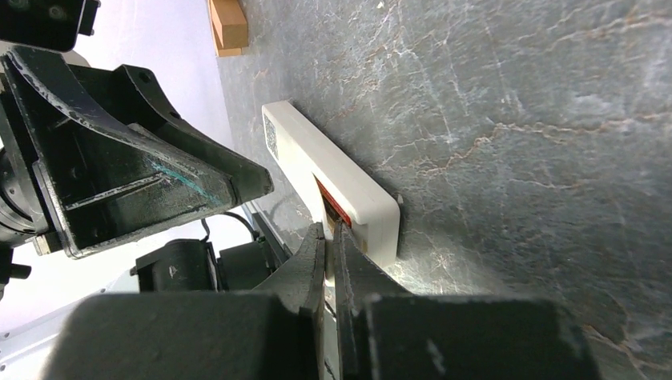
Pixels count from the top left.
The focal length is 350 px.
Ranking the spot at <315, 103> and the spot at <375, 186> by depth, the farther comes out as the spot at <315, 103>.
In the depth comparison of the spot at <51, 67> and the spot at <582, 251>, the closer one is the spot at <582, 251>.
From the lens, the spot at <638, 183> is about 64mm away.
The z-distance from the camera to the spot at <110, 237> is 166mm.
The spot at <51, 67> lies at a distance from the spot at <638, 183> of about 218mm.
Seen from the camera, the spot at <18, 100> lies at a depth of 151mm.
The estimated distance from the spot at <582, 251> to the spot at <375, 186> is 81mm.
